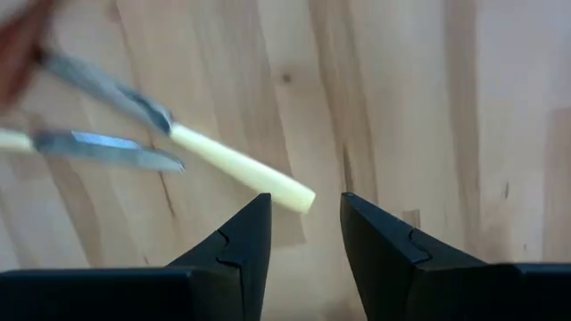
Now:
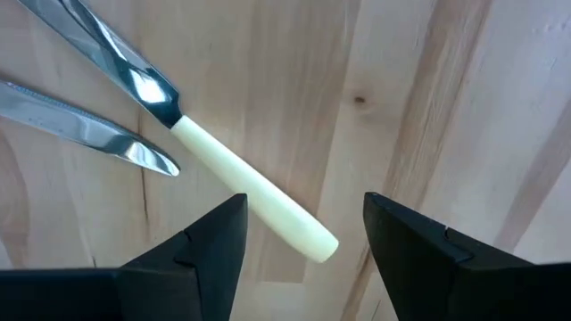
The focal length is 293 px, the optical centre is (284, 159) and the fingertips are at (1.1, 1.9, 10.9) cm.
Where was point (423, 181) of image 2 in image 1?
[362, 124]
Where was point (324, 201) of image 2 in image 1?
[292, 162]
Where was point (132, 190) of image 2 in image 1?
[158, 192]
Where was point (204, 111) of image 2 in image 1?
[189, 117]
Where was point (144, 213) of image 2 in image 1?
[169, 209]
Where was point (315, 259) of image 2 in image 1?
[303, 212]
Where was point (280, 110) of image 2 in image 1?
[236, 102]
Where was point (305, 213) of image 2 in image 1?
[288, 180]
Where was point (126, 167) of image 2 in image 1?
[150, 174]
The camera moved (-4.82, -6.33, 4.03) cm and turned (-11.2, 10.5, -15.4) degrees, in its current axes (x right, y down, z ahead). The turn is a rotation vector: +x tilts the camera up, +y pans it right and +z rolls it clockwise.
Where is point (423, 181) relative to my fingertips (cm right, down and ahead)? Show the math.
Same point in image 1: (362, 124)
Lens distortion: small
Without the rotation = (362, 124) rotated by (11.2, -10.5, 15.4) degrees = (323, 82)
Disparity in x = 323 - 423 = -100 px
Pixels from centre = 323 - 284 = 39 px
Depth = (focal length * move right - pixels from centre * move ahead) / disparity = (293 * (-4.82) - 39 * 4.03) / (-100) = (-1412.26 - 157.17) / (-100) = -1569.43 / (-100) = 15.7 cm
Right of the camera = (x - centre x) * depth / focal length = (423 - 284) * 15.7 / 293 = 7.4 cm
Down from the camera = (y - centre y) * depth / focal length = (181 - 159) * 15.7 / 293 = 1.2 cm
Offset = (right, down, depth) - fingertips = (7.4, 1.2, 15.7) - (1.1, 1.9, 10.9) = (6.3, -0.7, 4.8) cm
Between the fingers? no
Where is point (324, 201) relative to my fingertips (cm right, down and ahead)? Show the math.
Same point in image 1: (292, 162)
Lens distortion: small
Without the rotation = (292, 162) rotated by (11.2, -10.5, 15.4) degrees = (245, 99)
Disparity in y = 99 - 201 = -102 px
Pixels from centre = 99 - 159 = -60 px
Depth = (focal length * move down - pixels from centre * move ahead) / disparity = (293 * (-6.33) - (-60) * 4.03) / (-102) = (-1854.69 - (-241.8)) / (-102) = -1612.89 / (-102) = 15.8 cm
Right of the camera = (x - centre x) * depth / focal length = (324 - 284) * 15.8 / 293 = 2.2 cm
Down from the camera = (y - centre y) * depth / focal length = (201 - 159) * 15.8 / 293 = 2.3 cm
Offset = (right, down, depth) - fingertips = (2.2, 2.3, 15.8) - (1.1, 1.9, 10.9) = (1.1, 0.4, 4.9) cm
Between the fingers? no
